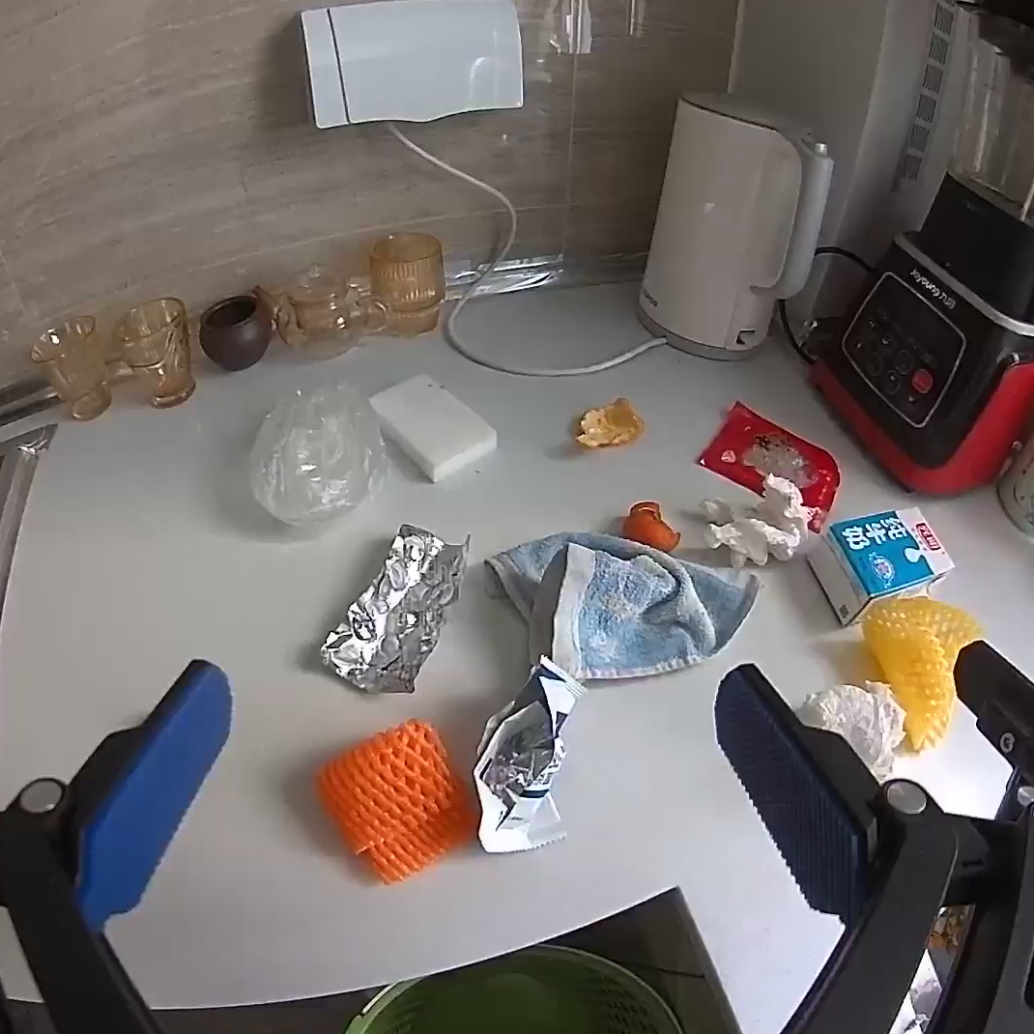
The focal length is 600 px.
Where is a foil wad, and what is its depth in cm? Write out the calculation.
Location: (396, 613)
Edge pixels: (364, 589), (441, 629)
Span in the image = sqrt((441 - 364)^2 + (629 - 589)^2) = 87 px
Physical span ≈ 5.5 cm
Depth = focal length * physical span / span in the image = 600 * 5.5 / 87 = 37.9 cm
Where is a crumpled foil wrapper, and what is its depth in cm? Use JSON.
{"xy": [527, 772], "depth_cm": 27.1}
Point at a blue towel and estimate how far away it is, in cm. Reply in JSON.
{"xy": [628, 603], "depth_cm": 33.8}
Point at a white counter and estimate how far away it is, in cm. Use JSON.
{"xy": [251, 869], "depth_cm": 26.7}
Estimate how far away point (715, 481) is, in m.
0.45
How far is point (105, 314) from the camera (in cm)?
50.7
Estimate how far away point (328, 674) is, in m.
0.35
